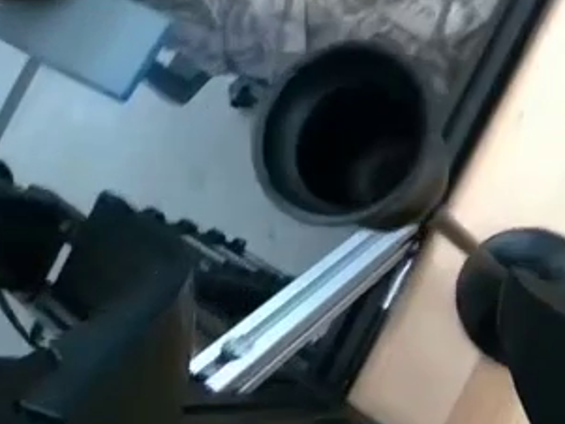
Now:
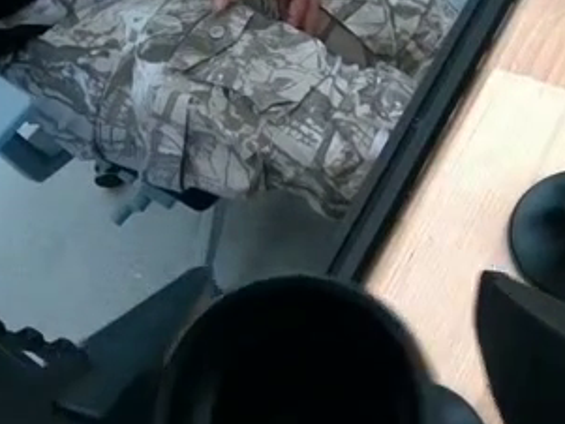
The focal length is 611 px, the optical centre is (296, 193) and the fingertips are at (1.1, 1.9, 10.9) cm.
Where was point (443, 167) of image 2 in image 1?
[551, 32]
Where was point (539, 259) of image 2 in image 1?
out of view
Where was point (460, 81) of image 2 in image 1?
out of view
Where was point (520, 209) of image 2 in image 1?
out of view
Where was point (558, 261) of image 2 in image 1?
out of view
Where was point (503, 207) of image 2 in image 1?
out of view
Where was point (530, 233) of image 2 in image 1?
out of view
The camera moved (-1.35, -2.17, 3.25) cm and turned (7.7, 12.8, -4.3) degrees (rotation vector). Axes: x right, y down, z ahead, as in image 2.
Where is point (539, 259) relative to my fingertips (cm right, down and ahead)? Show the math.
In image 1: out of view, so can't triangulate
Depth by eye ≈ 28.2 cm
Right of the camera = (x - centre x) × depth / focal length = (539 - 296) × 28.2 / 611 = 11.2 cm
Down from the camera = (y - centre y) × depth / focal length = (259 - 193) × 28.2 / 611 = 3.0 cm
From the fingertips = (right, down, depth) - fingertips = (11.2, 3.0, 28.2) - (1.1, 1.9, 10.9) = (10.1, 1.1, 17.3) cm
If I closed now, would that point be between the fingertips? no
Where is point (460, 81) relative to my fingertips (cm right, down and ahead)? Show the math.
In image 1: out of view, so can't triangulate
Depth by eye ≈ 34.0 cm
Right of the camera = (x - centre x) × depth / focal length = (460 - 296) × 34.0 / 611 = 9.1 cm
Down from the camera = (y - centre y) × depth / focal length = (81 - 193) × 34.0 / 611 = -6.2 cm
From the fingertips = (right, down, depth) - fingertips = (9.1, -6.2, 34.0) - (1.1, 1.9, 10.9) = (8.0, -8.1, 23.1) cm
If I closed now, would that point be between the fingertips? no
